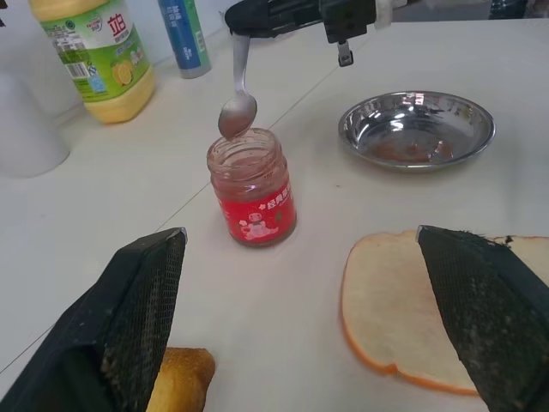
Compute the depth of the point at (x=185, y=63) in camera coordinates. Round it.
The point at (x=185, y=63) sits 58 centimeters from the camera.

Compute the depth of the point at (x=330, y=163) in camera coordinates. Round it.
The point at (x=330, y=163) sits 34 centimeters from the camera.

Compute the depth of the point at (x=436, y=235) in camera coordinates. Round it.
The point at (x=436, y=235) sits 9 centimeters from the camera.

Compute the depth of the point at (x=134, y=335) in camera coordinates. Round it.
The point at (x=134, y=335) sits 6 centimeters from the camera.

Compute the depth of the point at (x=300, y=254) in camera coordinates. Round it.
The point at (x=300, y=254) sits 26 centimeters from the camera.

